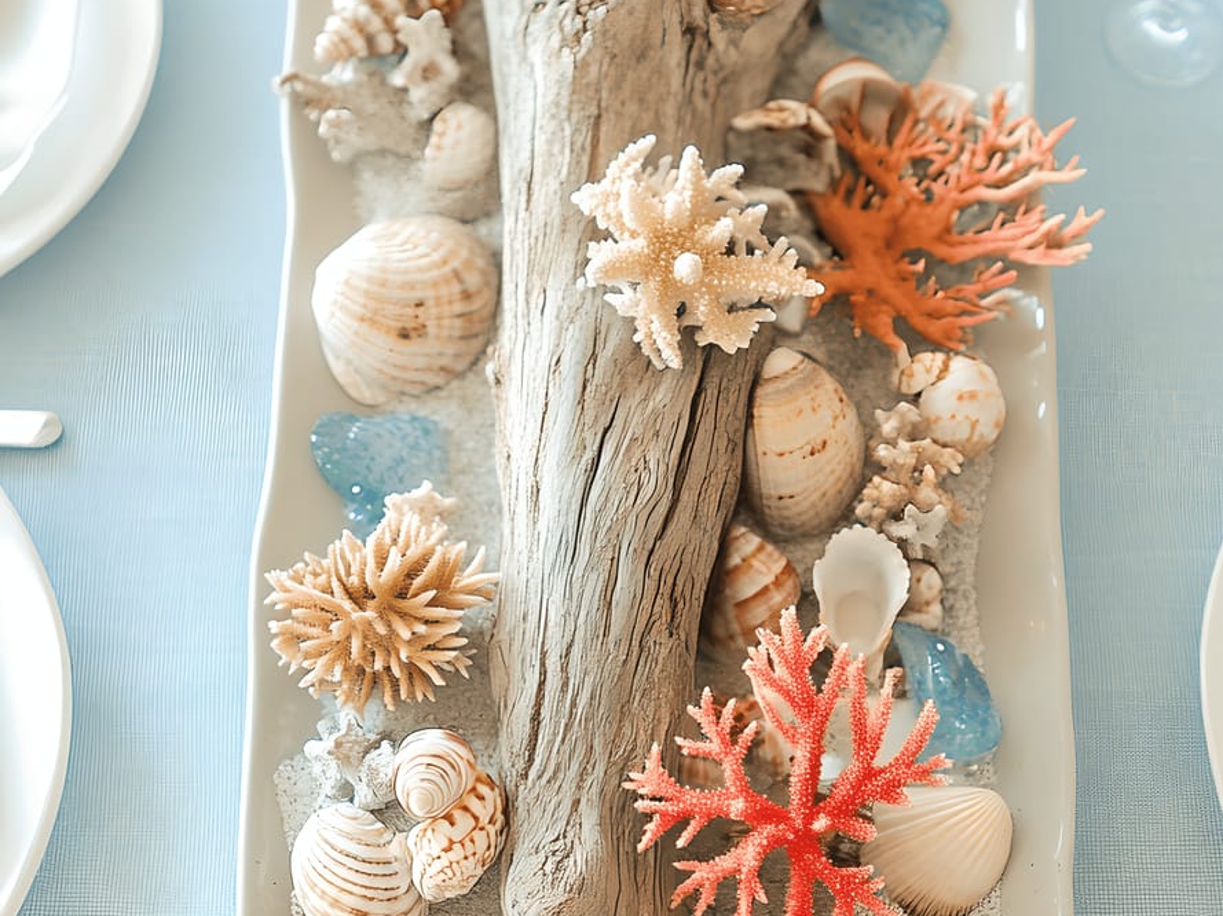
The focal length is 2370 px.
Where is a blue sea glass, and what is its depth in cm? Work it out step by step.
Pixel: (376, 461)
Endpoints: (321, 469), (446, 450)
Apparent size = √((446 - 321)² + (469 - 450)²) = 126 px
Real size ≈ 4.1 cm
Distance from the camera = focal length × real size / apparent size = 2370 × 4.1 / 126 = 77.1 cm
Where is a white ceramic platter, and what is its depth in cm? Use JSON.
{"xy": [1028, 669], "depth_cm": 73.7}
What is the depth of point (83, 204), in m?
0.819
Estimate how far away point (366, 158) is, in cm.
81.0
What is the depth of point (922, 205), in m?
0.776
